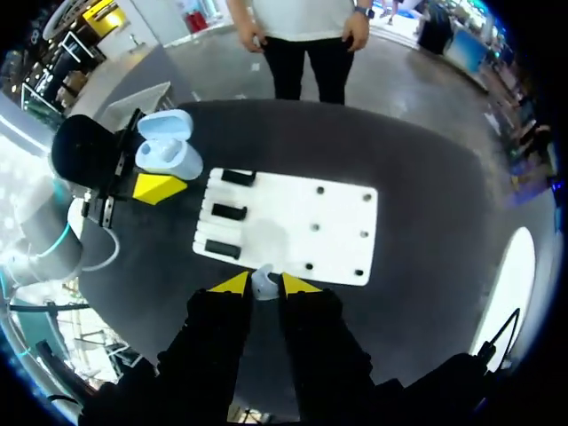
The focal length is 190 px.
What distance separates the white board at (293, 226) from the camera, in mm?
Looks like 290 mm.
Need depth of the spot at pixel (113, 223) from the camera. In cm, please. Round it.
Around 35 cm.
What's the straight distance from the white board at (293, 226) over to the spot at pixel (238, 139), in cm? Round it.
Looks like 20 cm.
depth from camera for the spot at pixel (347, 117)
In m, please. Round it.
That's 0.33 m.
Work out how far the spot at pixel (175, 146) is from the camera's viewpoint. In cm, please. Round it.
11 cm.
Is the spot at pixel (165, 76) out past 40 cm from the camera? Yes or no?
Yes
